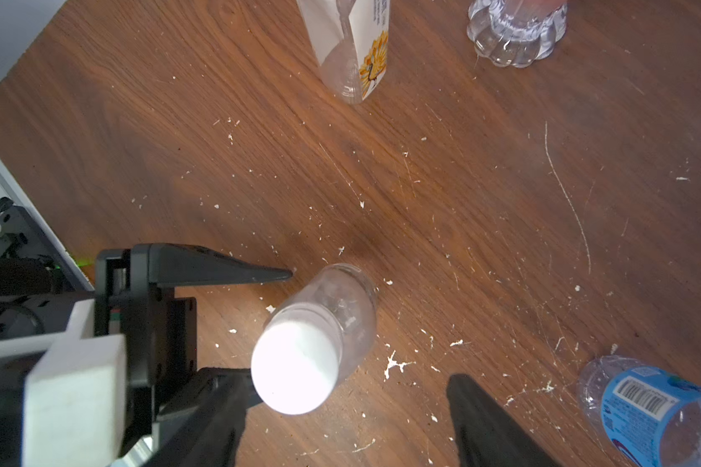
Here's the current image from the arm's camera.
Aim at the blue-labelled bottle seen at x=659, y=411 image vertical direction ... down
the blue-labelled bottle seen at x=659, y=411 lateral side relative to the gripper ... right
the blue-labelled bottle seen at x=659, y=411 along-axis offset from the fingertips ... 0.056 m
